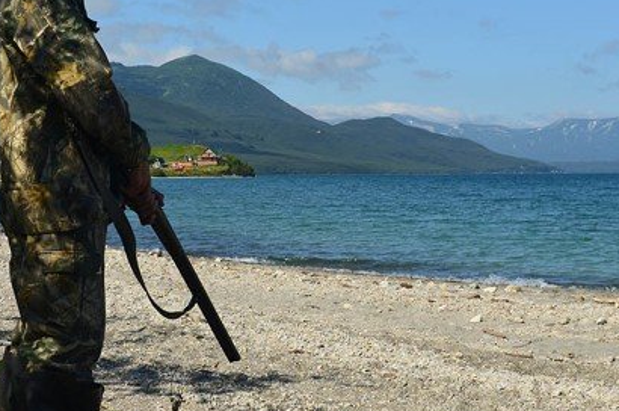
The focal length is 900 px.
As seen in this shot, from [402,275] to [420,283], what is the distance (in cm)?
368

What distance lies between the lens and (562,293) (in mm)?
20344

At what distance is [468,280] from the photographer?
24.0m

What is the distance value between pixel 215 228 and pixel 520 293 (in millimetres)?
28296

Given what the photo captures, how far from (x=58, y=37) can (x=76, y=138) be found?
457mm

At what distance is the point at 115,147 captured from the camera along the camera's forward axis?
4151mm

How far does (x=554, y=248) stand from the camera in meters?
33.6

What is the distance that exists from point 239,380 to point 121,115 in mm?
5242

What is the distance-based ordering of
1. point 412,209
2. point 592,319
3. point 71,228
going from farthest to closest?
point 412,209, point 592,319, point 71,228

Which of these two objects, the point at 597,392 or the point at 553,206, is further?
the point at 553,206

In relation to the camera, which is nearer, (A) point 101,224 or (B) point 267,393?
(A) point 101,224

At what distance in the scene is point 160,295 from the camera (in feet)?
54.7

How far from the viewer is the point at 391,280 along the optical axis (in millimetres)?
22456

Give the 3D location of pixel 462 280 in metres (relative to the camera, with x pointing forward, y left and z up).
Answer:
(23.96, -4.12, -2.01)

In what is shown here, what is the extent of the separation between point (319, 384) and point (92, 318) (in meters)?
4.89

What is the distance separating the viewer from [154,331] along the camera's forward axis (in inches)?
457

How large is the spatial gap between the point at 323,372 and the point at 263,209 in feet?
191

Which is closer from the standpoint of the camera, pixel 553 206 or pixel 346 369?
pixel 346 369

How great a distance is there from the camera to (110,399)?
25.5 ft

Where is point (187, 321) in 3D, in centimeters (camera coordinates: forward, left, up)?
(1246, 164, -157)

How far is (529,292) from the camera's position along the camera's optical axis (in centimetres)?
2016

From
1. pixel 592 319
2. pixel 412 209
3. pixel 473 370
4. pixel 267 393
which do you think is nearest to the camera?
pixel 267 393

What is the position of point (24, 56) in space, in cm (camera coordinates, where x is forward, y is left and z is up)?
(413, 127, 67)
